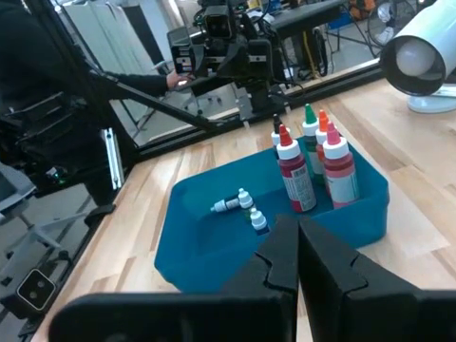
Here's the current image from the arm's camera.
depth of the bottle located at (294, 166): 37.8 cm
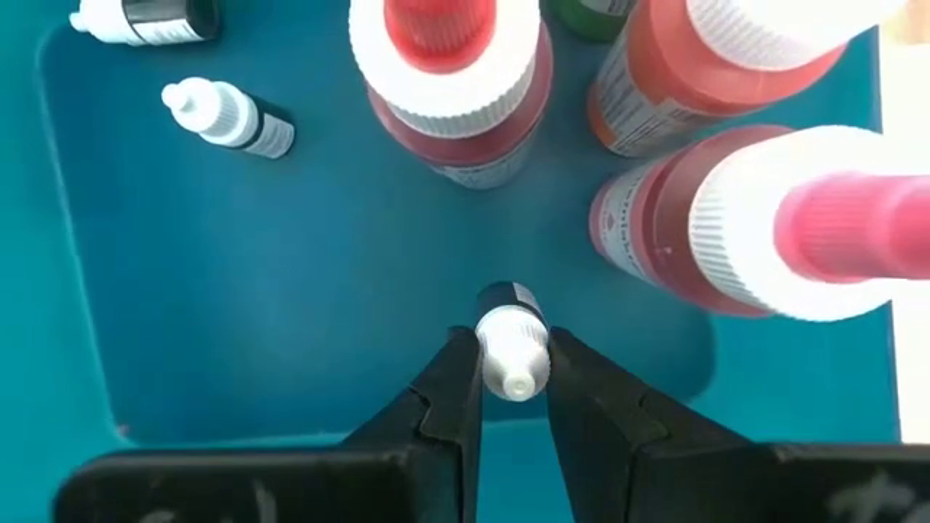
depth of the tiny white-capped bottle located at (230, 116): 13.3 cm
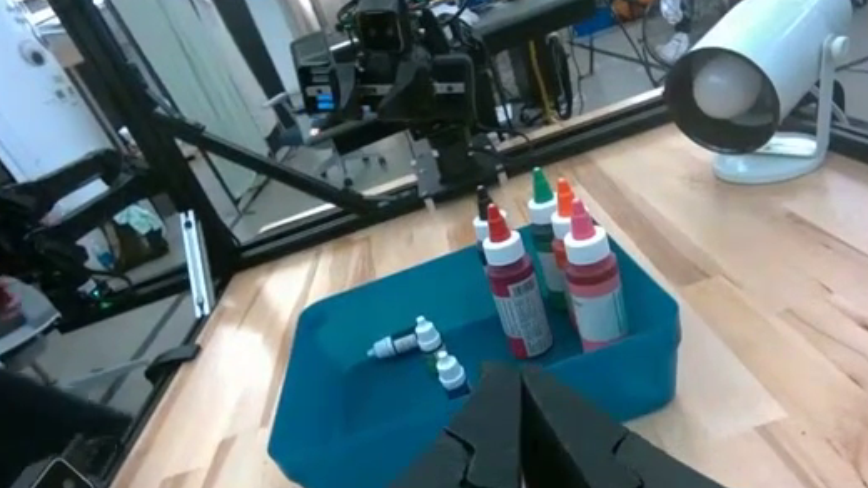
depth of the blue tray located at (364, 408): 43.1 cm
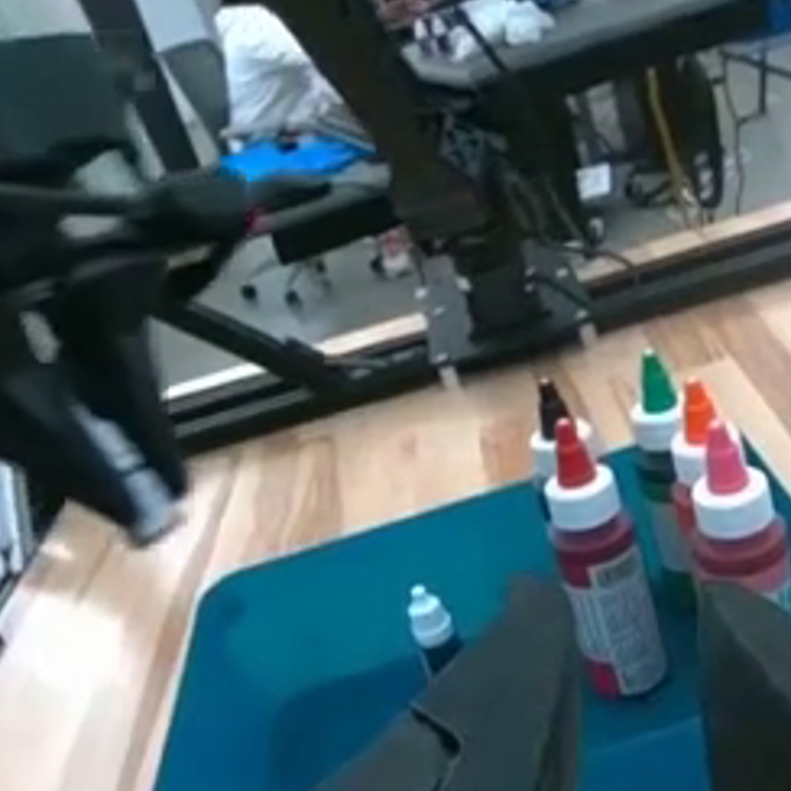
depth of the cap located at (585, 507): 39.7 cm
